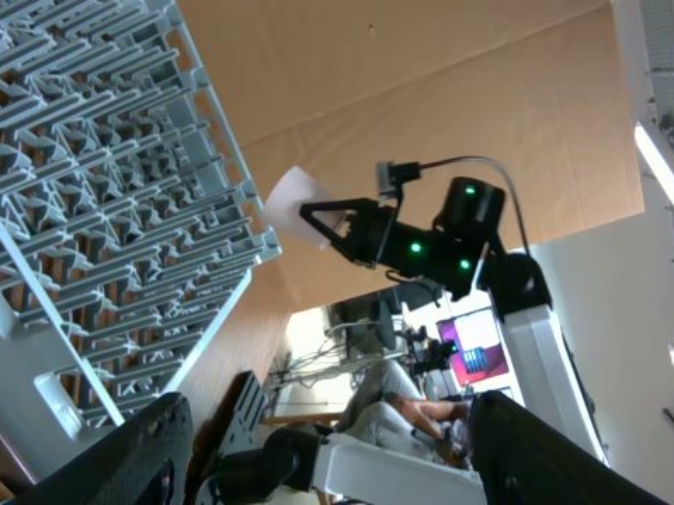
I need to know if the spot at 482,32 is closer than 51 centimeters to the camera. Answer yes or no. no
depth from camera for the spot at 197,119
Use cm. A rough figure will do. 72
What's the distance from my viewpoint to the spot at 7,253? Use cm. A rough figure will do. 30
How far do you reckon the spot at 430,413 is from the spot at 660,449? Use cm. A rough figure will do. 322
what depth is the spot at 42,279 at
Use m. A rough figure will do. 0.41
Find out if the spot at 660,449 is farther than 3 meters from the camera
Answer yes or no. yes
